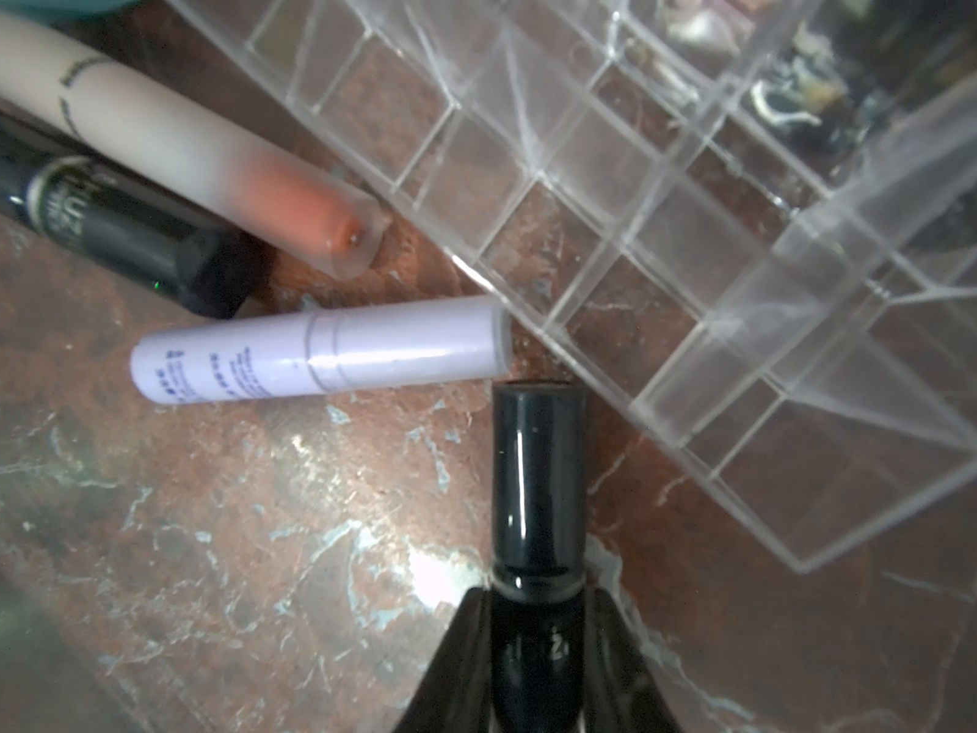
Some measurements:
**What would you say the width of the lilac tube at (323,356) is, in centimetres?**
1.7 cm

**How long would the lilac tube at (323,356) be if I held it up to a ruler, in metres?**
0.082 m

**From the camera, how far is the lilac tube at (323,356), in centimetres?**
8.6 cm

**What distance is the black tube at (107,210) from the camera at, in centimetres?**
8.4 cm

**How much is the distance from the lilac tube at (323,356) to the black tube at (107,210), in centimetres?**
5.2 cm

